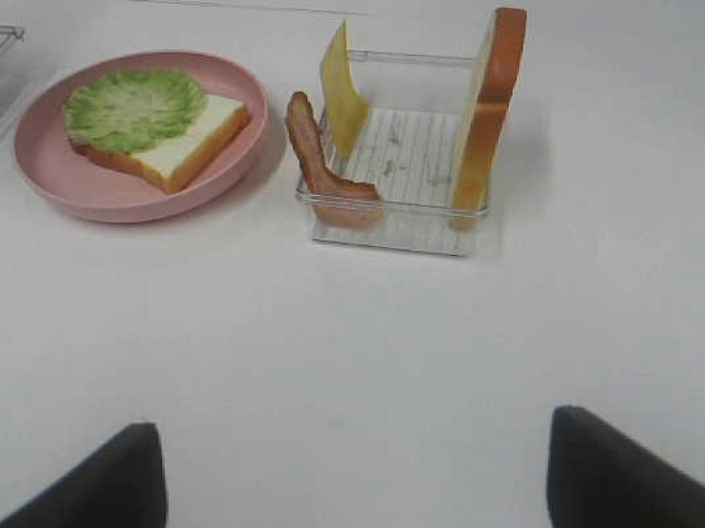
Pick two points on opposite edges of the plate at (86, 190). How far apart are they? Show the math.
Physical size ≈ 19.8 cm
Edge pixels: (14, 156), (266, 117)
Apparent size = √((266 - 14)² + (156 - 117)²) = 255 px
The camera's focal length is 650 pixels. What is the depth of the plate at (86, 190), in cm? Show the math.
Depth = focal length × physical size / apparent size = 650 × 19.8 / 255 = 50.5 cm
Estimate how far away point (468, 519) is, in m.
0.349
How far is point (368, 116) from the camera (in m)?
0.579
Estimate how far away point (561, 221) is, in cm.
48.9
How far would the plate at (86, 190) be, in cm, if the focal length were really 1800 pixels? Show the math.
Depth = focal length × physical size / apparent size = 1800 × 19.8 / 255 = 139.8 cm
